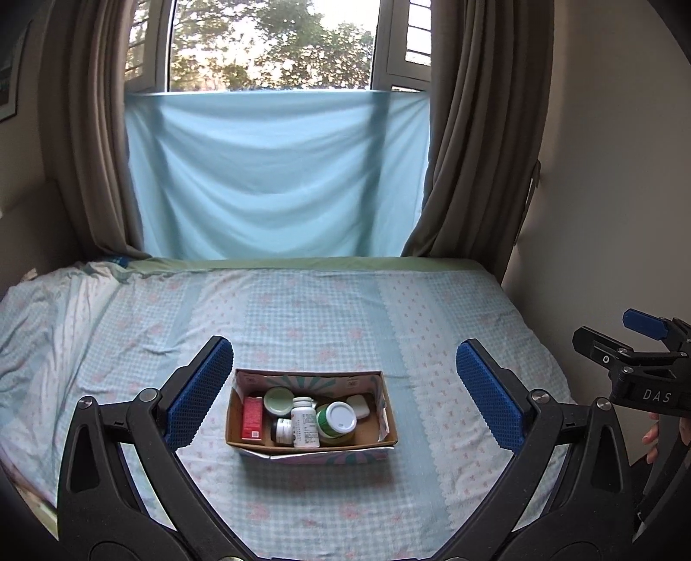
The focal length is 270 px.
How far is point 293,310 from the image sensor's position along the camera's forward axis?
893 millimetres

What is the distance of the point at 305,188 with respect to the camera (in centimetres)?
101.0

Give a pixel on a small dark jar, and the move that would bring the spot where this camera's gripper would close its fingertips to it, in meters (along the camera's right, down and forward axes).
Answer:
[282, 431], offset (-0.139, 0.324, 0.367)

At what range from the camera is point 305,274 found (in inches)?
40.82

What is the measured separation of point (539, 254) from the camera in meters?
0.88

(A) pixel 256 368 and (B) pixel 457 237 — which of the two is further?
(B) pixel 457 237

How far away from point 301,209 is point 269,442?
2.786ft

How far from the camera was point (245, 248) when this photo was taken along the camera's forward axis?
1108 mm

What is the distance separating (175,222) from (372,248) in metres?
0.90

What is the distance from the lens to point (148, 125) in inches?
28.64

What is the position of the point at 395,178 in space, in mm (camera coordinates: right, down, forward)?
(203, -371, 1038)

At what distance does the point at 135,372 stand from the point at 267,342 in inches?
17.92

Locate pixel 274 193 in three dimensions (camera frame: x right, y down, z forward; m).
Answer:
(-0.283, -0.299, 0.998)

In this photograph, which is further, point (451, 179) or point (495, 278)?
point (495, 278)

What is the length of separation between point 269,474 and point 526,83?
1.45 m

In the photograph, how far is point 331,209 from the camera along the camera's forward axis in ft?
3.54

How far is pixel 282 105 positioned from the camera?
82.0cm

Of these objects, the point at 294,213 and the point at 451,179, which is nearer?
the point at 451,179
